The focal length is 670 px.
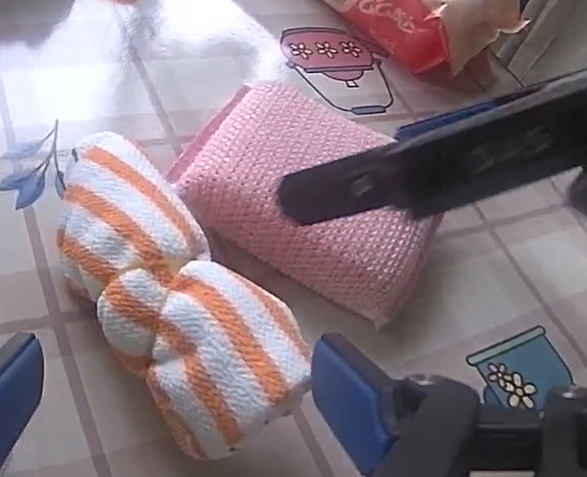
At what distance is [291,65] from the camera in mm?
363

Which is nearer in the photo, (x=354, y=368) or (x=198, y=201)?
(x=354, y=368)

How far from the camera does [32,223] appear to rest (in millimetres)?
246

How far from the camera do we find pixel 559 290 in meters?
0.318

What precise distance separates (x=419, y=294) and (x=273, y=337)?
117 millimetres

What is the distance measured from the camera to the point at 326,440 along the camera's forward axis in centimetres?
23.4

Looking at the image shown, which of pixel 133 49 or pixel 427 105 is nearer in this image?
pixel 133 49

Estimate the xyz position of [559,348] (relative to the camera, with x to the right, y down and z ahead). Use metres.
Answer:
(0.126, 0.052, 0.292)

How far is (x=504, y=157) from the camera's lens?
0.578ft

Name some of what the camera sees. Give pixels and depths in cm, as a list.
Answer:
- orange-and-white striped rolled towel (181, 298): 19.5 cm
- folded pink knit cloth (298, 144): 27.5 cm

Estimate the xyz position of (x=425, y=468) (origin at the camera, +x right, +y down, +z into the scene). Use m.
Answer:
(0.017, 0.028, 0.077)

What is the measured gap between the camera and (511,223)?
1.123 feet

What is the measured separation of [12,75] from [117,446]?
184 mm

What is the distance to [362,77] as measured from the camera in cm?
37.8

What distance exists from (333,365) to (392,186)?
0.080 m

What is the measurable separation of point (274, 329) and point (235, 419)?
0.094 ft

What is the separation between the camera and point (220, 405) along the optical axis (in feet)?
0.602
